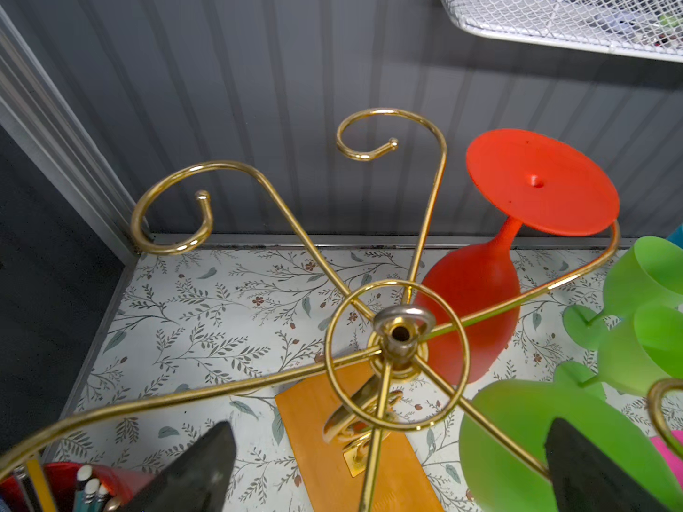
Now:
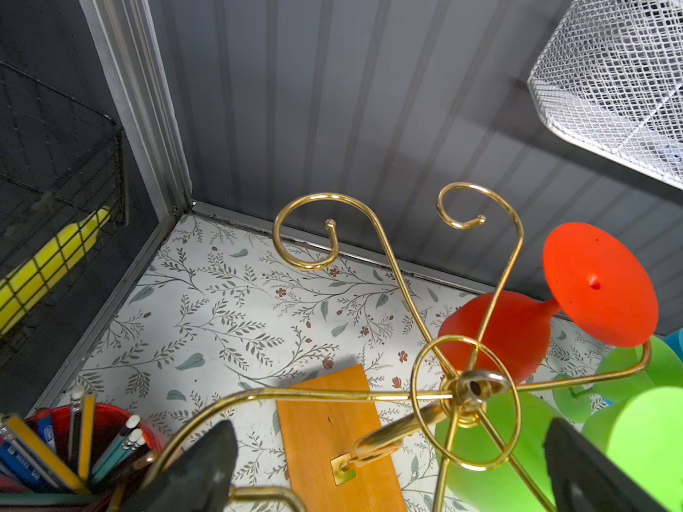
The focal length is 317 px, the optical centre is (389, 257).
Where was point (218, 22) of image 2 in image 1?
[98, 32]
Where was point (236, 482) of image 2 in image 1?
[244, 500]
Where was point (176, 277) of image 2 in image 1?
[147, 314]
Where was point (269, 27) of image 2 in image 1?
[151, 20]
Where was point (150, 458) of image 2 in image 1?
[112, 505]
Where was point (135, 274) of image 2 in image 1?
[106, 323]
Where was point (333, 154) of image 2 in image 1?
[271, 144]
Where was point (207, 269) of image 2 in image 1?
[177, 298]
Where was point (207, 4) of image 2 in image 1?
[78, 15]
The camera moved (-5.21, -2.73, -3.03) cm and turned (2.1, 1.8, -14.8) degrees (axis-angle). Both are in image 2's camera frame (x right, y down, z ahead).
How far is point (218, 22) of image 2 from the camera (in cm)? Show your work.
Same point in image 1: (98, 32)
Lens distortion: small, but non-square pixels can throw off triangulation
Depth by eye ≈ 35.3 cm
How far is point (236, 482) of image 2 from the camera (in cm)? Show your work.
Same point in image 1: (244, 500)
Lens distortion: small, but non-square pixels can throw off triangulation
Depth by eye ≈ 36.1 cm
